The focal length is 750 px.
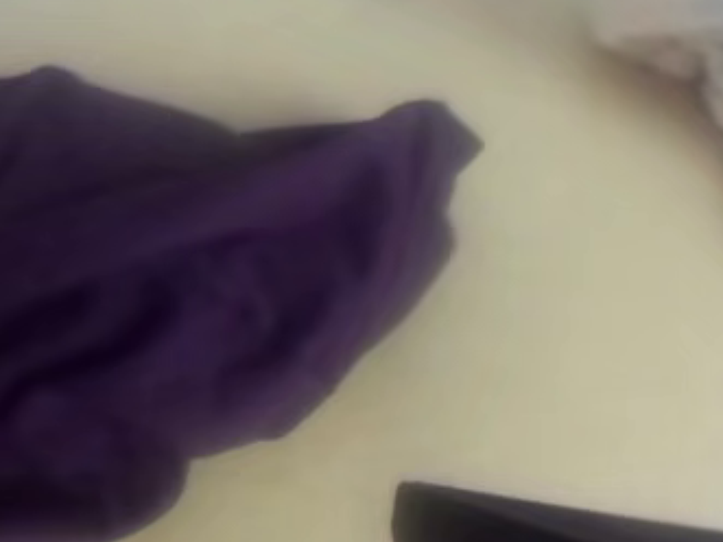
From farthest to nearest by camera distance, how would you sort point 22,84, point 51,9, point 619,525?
point 51,9, point 22,84, point 619,525

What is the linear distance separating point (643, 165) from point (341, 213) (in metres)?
0.17

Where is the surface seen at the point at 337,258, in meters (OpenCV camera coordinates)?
(-0.007, -0.003, 0.217)

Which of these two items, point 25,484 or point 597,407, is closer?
point 25,484

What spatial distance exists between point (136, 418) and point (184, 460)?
0.062 feet

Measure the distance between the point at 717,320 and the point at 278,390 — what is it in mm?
174

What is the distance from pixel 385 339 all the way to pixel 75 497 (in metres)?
0.11

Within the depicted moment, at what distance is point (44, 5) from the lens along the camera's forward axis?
1.357 ft

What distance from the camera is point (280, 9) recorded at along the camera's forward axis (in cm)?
40.0

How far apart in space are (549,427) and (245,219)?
0.382 feet

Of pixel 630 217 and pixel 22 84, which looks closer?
pixel 22 84

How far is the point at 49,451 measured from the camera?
0.19 metres

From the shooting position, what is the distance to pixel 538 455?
0.23 meters

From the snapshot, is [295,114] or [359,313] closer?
[359,313]

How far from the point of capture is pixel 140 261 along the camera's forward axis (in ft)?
0.67

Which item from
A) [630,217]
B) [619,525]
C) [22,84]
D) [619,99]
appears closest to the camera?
[619,525]

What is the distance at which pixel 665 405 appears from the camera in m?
0.24

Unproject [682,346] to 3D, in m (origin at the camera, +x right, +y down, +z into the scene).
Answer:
(0.120, 0.025, 0.257)

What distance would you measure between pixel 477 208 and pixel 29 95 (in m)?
0.18

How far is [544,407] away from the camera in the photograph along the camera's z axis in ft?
0.79

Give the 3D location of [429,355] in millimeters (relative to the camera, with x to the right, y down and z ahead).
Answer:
(23, 28, 250)

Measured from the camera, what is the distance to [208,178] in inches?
8.53

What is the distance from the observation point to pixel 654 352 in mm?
255
